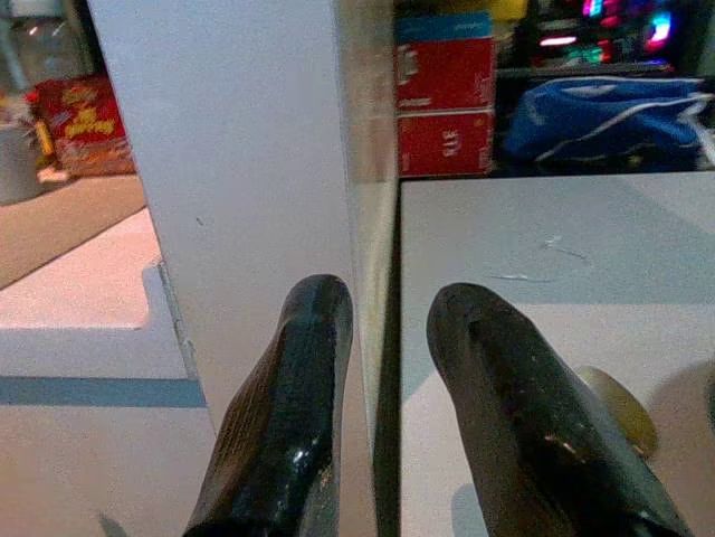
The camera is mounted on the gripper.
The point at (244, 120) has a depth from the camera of 17.0 cm.
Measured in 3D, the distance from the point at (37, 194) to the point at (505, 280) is 52.9 cm.
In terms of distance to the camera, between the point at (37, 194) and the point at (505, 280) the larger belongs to the point at (37, 194).
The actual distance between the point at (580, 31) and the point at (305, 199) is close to 80.3 cm.
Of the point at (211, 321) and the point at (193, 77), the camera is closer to the point at (193, 77).
